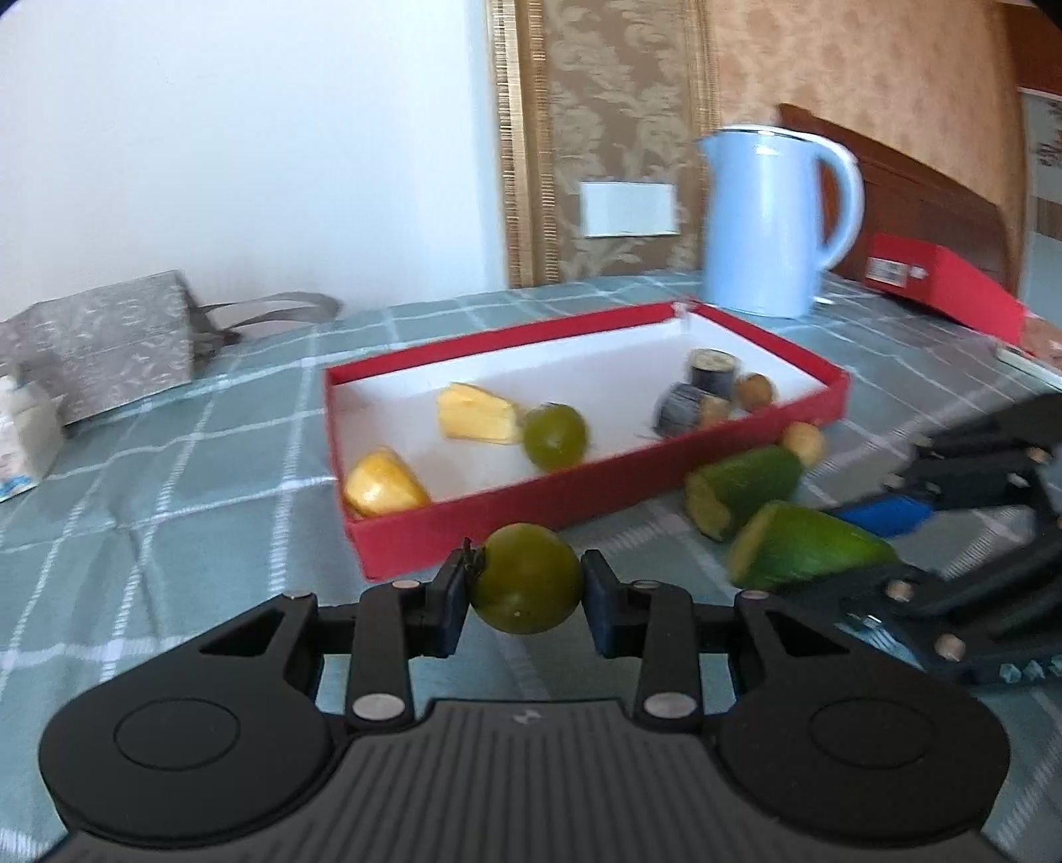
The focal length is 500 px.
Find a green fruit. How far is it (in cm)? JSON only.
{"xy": [529, 585], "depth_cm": 12.9}
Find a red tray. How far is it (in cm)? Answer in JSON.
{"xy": [411, 540], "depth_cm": 19.3}
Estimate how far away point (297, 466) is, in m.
0.28
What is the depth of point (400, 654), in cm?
7.5
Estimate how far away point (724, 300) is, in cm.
55.4
